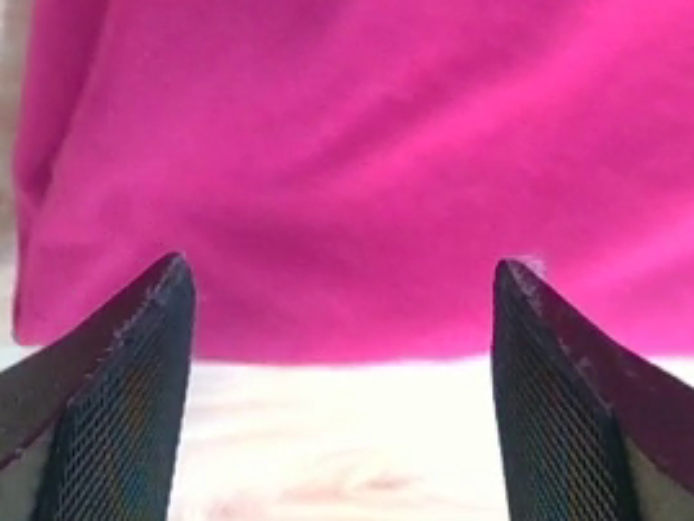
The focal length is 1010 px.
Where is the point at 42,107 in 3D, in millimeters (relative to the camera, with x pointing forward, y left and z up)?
(181, 55, 28)

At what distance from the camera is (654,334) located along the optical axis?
0.860 feet

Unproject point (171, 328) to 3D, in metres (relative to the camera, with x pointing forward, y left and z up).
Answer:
(0.128, 0.022, -0.008)

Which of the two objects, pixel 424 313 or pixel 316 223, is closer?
pixel 316 223

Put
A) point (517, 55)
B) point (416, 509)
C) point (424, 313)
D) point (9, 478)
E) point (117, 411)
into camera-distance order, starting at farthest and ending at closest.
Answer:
point (416, 509), point (424, 313), point (517, 55), point (117, 411), point (9, 478)

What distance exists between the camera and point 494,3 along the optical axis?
0.595 ft

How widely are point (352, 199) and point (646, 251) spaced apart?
74 millimetres

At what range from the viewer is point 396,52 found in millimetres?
182

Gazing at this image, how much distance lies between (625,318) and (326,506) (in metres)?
0.132

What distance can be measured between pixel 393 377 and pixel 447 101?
119mm

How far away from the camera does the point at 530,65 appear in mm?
193

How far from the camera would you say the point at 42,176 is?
7.38 inches

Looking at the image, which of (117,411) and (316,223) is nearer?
(117,411)

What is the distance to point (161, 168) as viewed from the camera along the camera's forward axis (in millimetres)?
184

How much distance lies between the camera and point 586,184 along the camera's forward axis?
0.215 m

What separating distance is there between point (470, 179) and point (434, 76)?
29mm

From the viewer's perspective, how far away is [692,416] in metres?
0.092

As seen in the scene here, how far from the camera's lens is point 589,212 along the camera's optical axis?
21.9 centimetres

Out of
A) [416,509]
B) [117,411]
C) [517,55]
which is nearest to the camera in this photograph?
[117,411]

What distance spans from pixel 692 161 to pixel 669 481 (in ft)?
0.506

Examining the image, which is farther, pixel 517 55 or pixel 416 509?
pixel 416 509

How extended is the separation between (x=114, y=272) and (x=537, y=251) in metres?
0.091

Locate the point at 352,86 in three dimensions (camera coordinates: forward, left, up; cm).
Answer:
(18.4, -0.1, 3.2)
